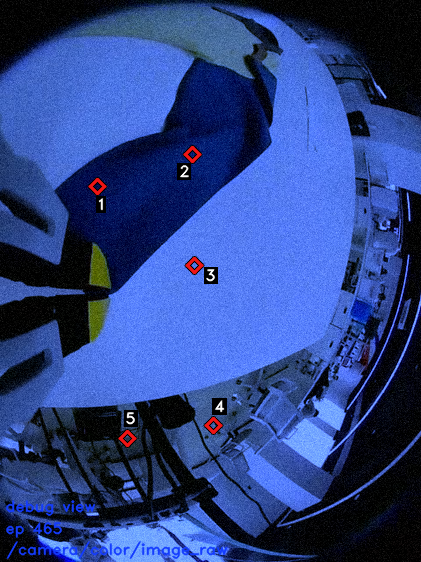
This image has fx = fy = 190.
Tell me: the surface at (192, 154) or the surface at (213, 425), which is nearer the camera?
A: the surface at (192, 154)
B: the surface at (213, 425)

A

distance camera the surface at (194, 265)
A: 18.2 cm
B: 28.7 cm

A

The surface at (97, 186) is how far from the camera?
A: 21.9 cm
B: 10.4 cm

B

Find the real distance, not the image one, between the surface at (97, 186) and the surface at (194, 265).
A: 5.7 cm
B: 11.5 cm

B

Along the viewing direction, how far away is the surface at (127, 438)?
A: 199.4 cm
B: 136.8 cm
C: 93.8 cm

B

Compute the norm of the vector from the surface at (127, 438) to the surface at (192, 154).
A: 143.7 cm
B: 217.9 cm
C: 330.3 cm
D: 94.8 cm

B

